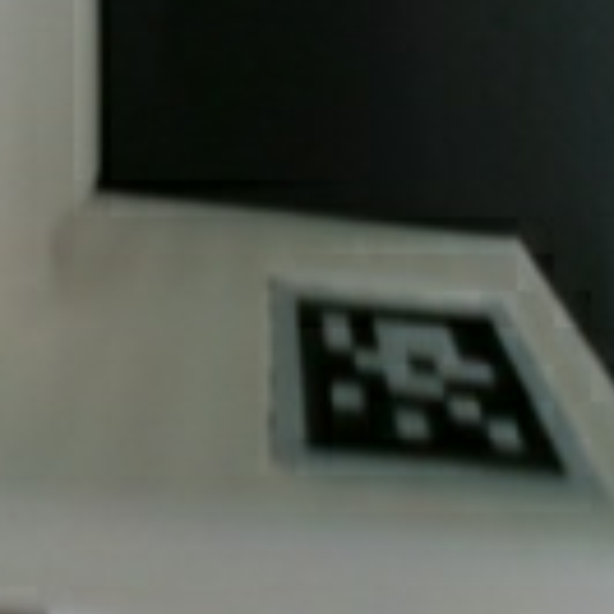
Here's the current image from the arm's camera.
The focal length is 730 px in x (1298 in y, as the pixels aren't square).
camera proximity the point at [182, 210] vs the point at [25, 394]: The point at [25, 394].
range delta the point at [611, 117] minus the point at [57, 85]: 2.8cm.
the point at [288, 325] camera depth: 6.8cm.
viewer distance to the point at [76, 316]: 6.4cm.
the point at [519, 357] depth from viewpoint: 6.8cm.
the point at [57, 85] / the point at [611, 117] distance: 6.4cm.
